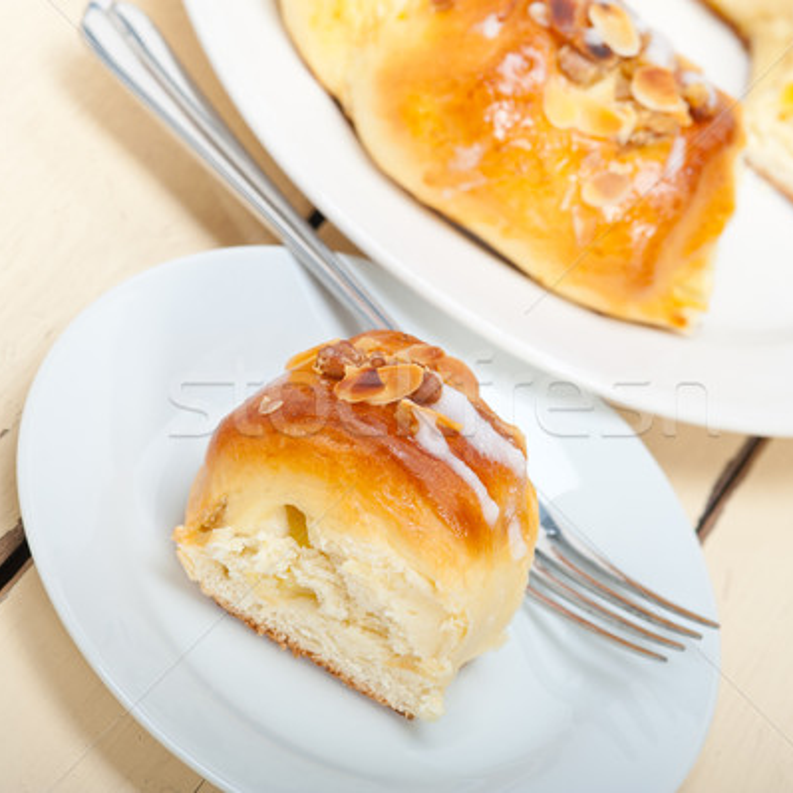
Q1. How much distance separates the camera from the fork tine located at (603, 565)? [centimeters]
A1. about 37.7 centimeters

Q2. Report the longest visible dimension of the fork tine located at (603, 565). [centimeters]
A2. about 4.6 centimeters

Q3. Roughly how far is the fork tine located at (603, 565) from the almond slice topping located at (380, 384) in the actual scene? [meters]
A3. about 0.073 meters

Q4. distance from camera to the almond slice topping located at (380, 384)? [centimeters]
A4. about 33.9 centimeters

